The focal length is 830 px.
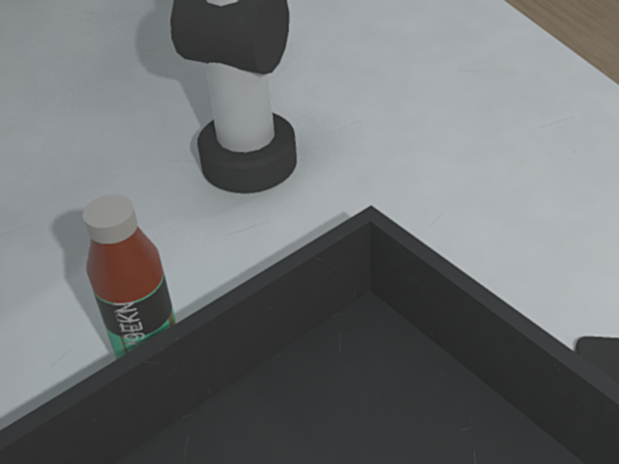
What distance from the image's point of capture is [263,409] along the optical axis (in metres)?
0.561

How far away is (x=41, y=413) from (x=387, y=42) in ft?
1.883

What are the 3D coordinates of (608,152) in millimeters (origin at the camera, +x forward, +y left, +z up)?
(745, -272, 72)

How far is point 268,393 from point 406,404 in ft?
0.309

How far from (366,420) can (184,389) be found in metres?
0.121

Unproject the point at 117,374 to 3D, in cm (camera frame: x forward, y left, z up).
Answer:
(49.9, 11.4, -8.5)

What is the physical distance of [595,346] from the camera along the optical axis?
57.6cm

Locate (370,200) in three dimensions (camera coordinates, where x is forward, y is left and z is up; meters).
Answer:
(0.714, -0.053, 0.027)

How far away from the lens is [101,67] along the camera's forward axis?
2.928 feet

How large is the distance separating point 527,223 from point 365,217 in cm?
17.0

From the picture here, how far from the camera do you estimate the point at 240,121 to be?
69.3 centimetres

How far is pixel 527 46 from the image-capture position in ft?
2.894

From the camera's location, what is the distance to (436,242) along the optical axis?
673 mm

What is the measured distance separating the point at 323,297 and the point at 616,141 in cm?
34.2

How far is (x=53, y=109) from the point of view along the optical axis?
0.838m

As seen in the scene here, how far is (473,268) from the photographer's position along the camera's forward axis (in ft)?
2.130

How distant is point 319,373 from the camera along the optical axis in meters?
0.580

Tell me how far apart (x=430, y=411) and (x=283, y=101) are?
0.389 meters
